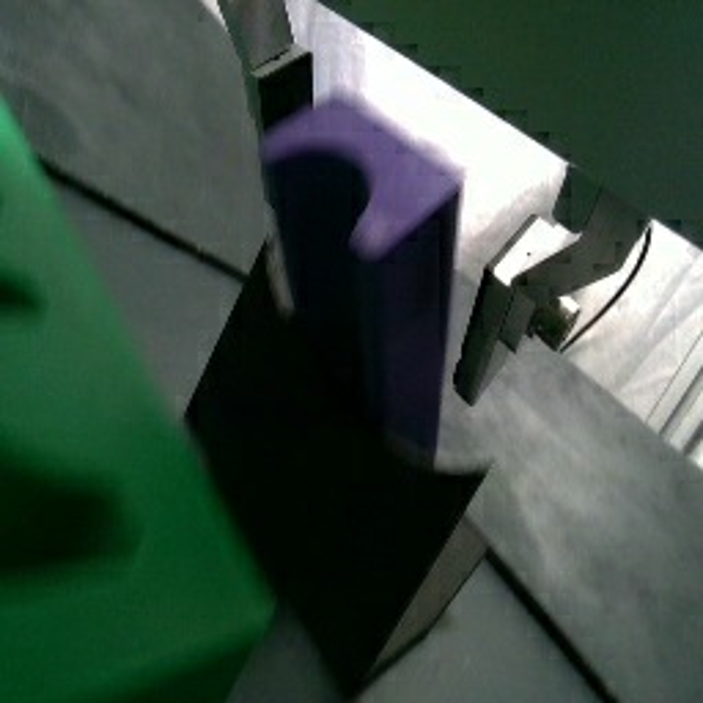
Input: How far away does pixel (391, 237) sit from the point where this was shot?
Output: 4 inches
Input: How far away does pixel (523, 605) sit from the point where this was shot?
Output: 12 inches
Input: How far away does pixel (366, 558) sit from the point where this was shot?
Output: 6 inches
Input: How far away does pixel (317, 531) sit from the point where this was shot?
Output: 6 inches
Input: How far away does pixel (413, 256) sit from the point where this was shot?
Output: 5 inches
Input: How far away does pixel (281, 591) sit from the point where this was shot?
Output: 6 inches
